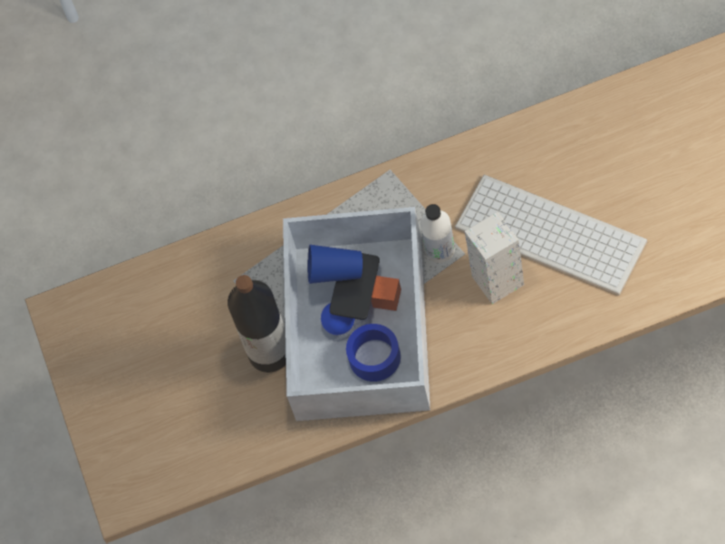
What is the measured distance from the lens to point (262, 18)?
5.433m

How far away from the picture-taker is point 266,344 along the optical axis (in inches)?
165.56

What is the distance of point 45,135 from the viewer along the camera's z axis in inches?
210.86

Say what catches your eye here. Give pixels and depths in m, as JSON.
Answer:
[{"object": "ball", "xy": [335, 322], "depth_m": 4.281}, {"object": "bottle", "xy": [437, 234], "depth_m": 4.276}]

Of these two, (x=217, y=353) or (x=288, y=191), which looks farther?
(x=288, y=191)

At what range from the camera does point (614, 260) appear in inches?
170.08

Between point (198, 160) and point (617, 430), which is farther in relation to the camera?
point (198, 160)

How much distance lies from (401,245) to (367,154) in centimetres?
85.3

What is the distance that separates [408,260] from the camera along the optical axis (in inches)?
172.75

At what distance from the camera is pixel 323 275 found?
4.260 meters

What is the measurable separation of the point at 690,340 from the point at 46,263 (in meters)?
1.508

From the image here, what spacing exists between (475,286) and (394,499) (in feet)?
2.253

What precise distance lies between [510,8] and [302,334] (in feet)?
4.450

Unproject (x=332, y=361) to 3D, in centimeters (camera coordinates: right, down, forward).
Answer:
(-5.9, 17.4, 430.9)

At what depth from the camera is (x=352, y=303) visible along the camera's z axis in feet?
14.028

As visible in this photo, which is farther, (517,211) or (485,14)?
(485,14)

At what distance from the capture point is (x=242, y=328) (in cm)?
415.1

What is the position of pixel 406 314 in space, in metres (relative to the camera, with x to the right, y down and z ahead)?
(0.086, 0.083, 4.336)
